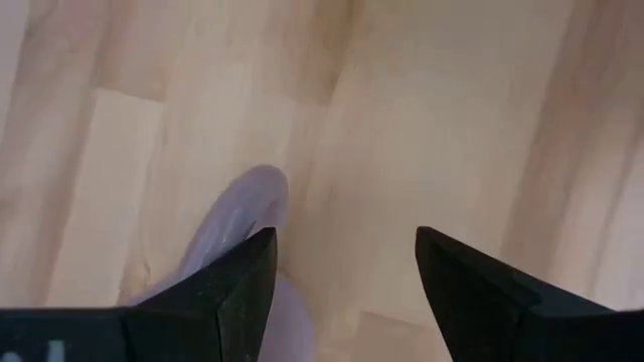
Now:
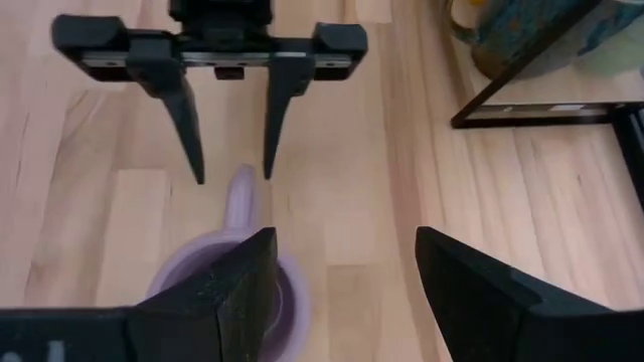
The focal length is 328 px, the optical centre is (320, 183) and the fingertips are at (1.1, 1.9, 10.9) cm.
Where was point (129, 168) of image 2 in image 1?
[113, 89]
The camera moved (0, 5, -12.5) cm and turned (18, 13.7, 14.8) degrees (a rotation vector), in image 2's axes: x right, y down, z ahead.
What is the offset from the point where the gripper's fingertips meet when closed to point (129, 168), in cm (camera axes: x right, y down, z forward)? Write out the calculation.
Match in image 1: (113, 89)
Lens distortion: small
Without the rotation = (113, 89) rotated by (-18, -13.7, -14.8) degrees = (-21, 263)
Parallax in x = -21 - 129 = -150 px
Pixels from centre = -21 - 320 = -341 px
Depth = (focal length * move right - pixels from centre * move ahead) / parallax = (328 * 0 - (-341) * (-12.5)) / (-150) = (0 - 4262.5) / (-150) = -4262.5 / (-150) = 28.4 cm
Right of the camera ~ -16.7 cm
Down from the camera ~ -1.3 cm
From the fingertips = (right, down, depth) - fingertips = (-16.7, -1.3, 28.4) - (1.1, 1.9, 10.9) = (-17.8, -3.2, 17.5) cm
If I closed now, would that point be between the fingertips? no
